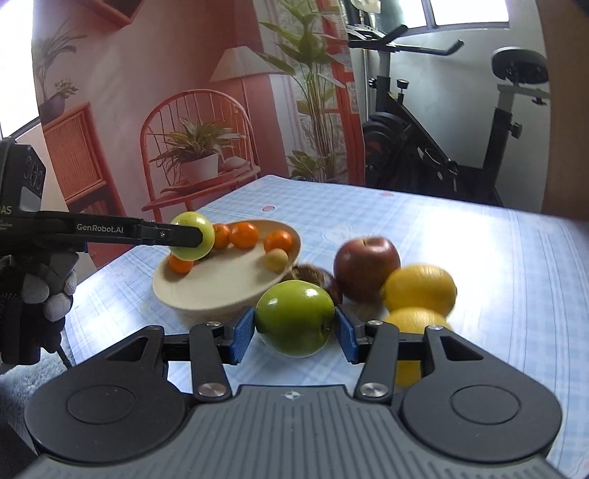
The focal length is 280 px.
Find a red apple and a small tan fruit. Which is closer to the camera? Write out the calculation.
Red apple: pixel (366, 268), depth ≈ 23.2 cm
Small tan fruit: pixel (276, 259), depth ≈ 31.1 cm
Depths: 23.2 < 31.1
Closer to the camera: red apple
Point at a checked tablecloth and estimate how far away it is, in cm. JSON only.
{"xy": [478, 258], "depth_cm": 27.0}
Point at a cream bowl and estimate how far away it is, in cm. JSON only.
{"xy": [206, 290], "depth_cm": 31.1}
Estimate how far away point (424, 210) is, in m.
0.398
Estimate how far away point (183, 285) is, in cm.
32.4
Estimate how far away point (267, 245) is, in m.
0.338
